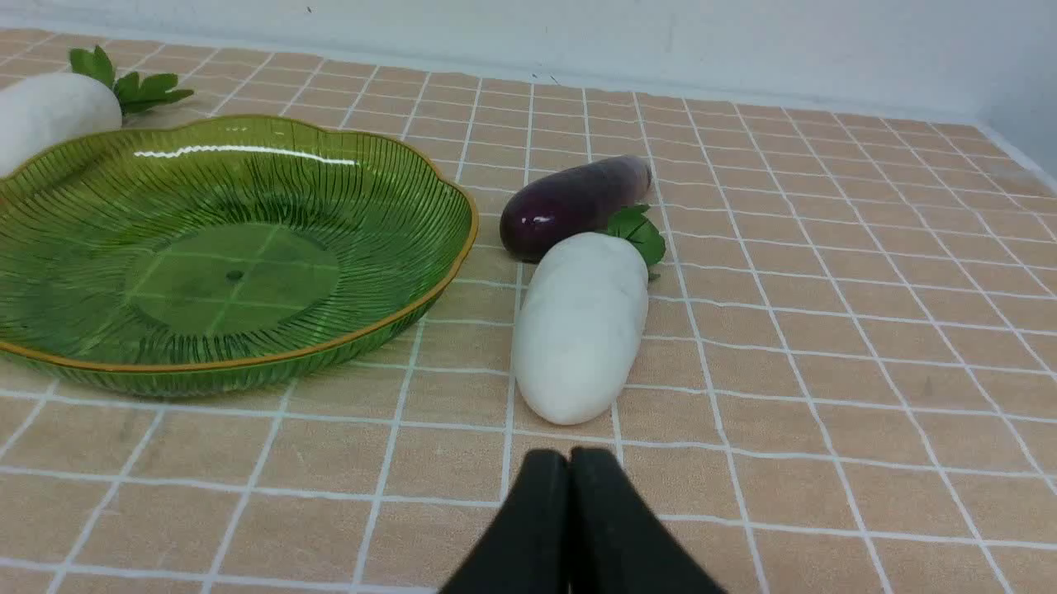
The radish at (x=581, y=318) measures 5.6 centimetres across.
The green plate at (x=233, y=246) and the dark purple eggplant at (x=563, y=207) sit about 18.7 centimetres from each other.
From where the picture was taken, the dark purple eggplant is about 43.2 centimetres away.
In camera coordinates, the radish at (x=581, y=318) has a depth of 32.3 centimetres.
